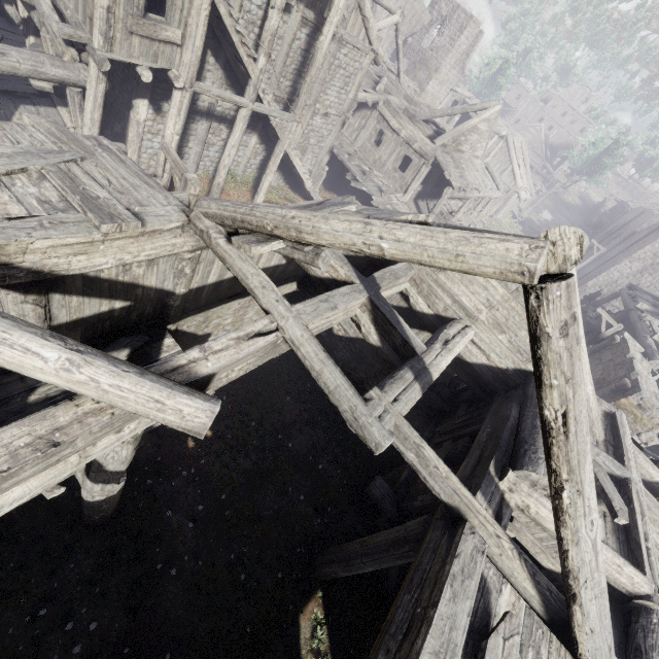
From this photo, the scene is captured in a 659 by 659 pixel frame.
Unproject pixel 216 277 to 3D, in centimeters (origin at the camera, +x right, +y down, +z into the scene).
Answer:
(-255, -117, 744)

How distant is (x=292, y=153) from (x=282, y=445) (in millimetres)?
12545

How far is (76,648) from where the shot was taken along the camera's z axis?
5789 millimetres

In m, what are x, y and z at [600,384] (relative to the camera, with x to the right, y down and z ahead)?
(11.59, 2.35, 14.08)

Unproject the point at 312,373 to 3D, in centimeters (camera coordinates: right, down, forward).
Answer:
(-26, 67, 502)

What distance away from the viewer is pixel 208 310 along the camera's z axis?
844 centimetres

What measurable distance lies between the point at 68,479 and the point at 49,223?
581 centimetres

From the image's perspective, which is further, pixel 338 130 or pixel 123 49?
pixel 338 130

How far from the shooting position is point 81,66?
895 cm

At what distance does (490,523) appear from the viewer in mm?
4684

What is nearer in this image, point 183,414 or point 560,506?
point 183,414

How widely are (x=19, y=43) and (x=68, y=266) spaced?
13736 mm

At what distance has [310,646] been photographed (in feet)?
23.9

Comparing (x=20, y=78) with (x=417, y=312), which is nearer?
(x=417, y=312)

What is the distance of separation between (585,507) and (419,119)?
22797mm

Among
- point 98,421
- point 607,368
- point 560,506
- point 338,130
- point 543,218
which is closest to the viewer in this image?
point 98,421

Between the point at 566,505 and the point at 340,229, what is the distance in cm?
399

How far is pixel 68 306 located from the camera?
5254 millimetres

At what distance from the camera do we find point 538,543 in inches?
212

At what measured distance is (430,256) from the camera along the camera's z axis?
351 cm

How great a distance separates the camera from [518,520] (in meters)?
5.48

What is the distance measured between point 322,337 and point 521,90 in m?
71.9

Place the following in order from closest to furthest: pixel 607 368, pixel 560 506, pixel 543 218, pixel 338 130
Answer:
1. pixel 560 506
2. pixel 607 368
3. pixel 338 130
4. pixel 543 218
